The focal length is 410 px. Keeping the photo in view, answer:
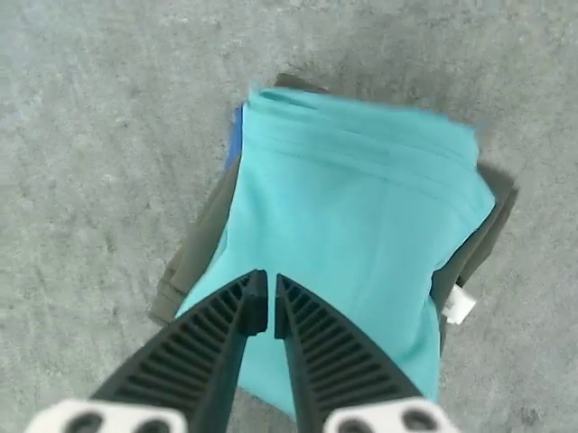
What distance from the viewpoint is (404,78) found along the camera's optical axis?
0.292m

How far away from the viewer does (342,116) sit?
0.658ft

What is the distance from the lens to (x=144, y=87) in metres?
0.291

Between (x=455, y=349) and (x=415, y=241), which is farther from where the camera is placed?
(x=455, y=349)

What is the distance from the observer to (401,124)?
0.650 feet

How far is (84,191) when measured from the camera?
0.948ft

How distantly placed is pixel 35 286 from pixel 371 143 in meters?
0.250

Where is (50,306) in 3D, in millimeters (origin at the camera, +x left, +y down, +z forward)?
(165, 66, 288)

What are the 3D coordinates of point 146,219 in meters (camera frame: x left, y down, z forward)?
(0.098, 0.005, 0.288)

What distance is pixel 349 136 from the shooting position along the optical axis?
19.8 centimetres

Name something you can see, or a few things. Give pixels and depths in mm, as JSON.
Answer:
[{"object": "white tag", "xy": [458, 309], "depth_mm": 201}]

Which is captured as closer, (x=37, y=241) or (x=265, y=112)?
(x=265, y=112)

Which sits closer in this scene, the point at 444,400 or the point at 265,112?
the point at 265,112

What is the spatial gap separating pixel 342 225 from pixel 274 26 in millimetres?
173

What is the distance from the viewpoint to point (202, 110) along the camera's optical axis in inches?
11.44

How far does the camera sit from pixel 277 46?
292 millimetres

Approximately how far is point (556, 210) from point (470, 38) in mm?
136

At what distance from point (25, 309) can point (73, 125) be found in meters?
0.134
